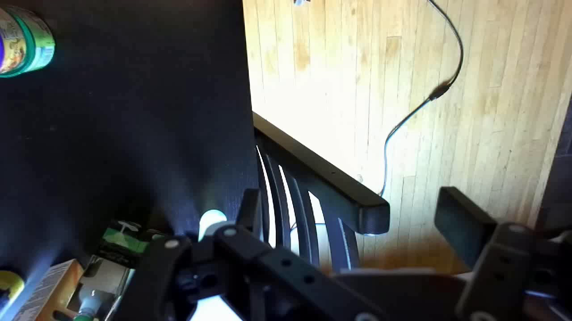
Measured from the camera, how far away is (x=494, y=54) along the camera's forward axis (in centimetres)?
159.0

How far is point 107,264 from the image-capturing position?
1.671 ft

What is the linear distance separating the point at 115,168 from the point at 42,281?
22.0cm

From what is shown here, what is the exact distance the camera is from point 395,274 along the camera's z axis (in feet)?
0.320

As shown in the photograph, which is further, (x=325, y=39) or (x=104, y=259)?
(x=325, y=39)

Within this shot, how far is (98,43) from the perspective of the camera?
48.2 cm

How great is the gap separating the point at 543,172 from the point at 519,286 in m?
2.350

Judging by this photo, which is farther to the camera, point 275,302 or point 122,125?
point 122,125

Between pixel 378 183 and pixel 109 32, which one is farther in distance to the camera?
pixel 378 183

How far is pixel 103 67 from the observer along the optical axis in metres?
0.494

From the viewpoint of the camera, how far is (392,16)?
143.1 cm

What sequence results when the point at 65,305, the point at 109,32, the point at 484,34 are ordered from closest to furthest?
the point at 109,32 → the point at 65,305 → the point at 484,34

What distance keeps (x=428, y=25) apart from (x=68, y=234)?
155.1 cm

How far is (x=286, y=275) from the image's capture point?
87 mm

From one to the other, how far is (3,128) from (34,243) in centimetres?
20.7

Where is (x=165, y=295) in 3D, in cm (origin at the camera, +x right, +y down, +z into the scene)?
(-3.2, 3.5, 8.6)

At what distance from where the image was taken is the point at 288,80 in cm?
144.8

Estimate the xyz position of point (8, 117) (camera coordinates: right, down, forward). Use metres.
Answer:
(-0.418, -0.067, 0.493)

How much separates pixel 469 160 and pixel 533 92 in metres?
0.462

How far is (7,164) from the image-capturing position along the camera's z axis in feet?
1.694

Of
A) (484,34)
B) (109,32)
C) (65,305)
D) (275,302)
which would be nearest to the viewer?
(275,302)

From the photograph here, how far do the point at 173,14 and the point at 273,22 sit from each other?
36.84 inches

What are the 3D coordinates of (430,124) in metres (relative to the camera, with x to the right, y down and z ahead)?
(0.727, -0.196, 1.668)
